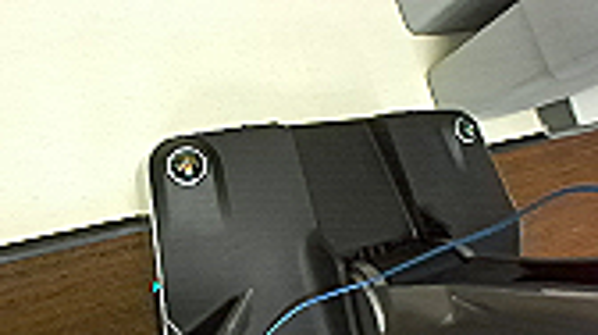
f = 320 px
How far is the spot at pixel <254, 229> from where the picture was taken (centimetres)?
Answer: The spot at pixel <254, 229> is at a depth of 45.9 cm.
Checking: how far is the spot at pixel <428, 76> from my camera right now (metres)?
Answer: The distance between the lens and the spot at pixel <428, 76> is 1.021 m.
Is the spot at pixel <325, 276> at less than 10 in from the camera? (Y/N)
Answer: N
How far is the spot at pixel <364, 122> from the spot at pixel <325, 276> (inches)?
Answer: The actual distance between the spot at pixel <364, 122> and the spot at pixel <325, 276> is close to 12.5 in.
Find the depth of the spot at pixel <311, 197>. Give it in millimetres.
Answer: The depth of the spot at pixel <311, 197> is 532 mm.
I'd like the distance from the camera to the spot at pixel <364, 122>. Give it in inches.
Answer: Measured from the camera, the spot at pixel <364, 122> is 25.2 in away.
